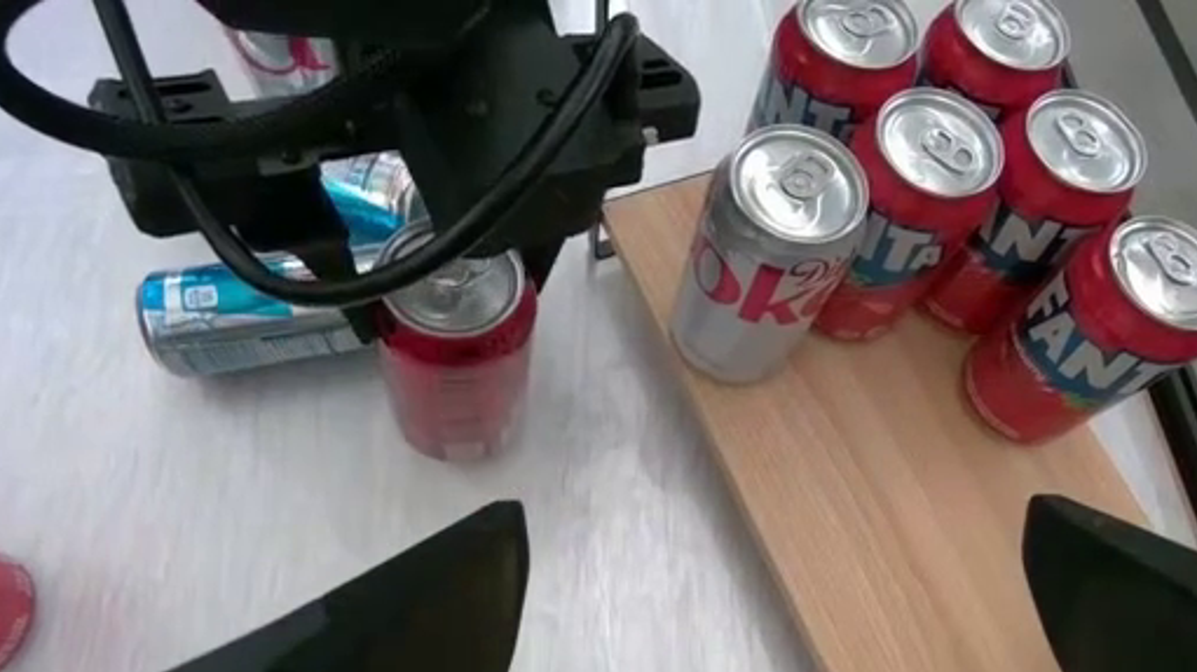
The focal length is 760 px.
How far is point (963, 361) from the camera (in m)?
0.41
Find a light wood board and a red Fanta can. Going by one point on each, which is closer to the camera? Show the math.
Light wood board: pixel (879, 488), depth ~ 37.9 cm
Red Fanta can: pixel (926, 151), depth ~ 30.1 cm
Depths: 30.1 < 37.9
Closer to the camera: red Fanta can
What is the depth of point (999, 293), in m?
0.37
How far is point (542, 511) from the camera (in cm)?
39.1
